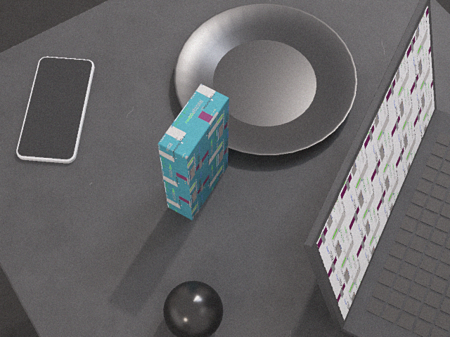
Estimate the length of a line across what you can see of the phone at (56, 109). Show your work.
Actual size ≈ 7.7 cm
Edges: (28, 104), (83, 115)
Size in pixels = sqrt((83 - 28)^2 + (115 - 104)^2) = 56 px
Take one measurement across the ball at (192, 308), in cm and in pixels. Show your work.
Actual size ≈ 6.5 cm
Edges: (163, 308), (222, 308)
Size in pixels = 222 - 163 = 59 px
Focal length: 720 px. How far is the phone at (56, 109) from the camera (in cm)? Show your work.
Depth = focal length * actual size / size in pixels = 720 * 7.7 / 56 = 99.0 cm
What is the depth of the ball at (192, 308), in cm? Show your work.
Depth = focal length * actual size / size in pixels = 720 * 6.5 / 59 = 79.3 cm
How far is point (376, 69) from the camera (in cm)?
99.0
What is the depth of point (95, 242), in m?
0.872
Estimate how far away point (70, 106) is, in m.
0.950
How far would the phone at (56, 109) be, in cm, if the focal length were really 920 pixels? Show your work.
Depth = focal length * actual size / size in pixels = 920 * 7.7 / 56 = 126.5 cm
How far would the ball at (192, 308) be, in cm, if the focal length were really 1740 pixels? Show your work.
Depth = focal length * actual size / size in pixels = 1740 * 6.5 / 59 = 191.7 cm
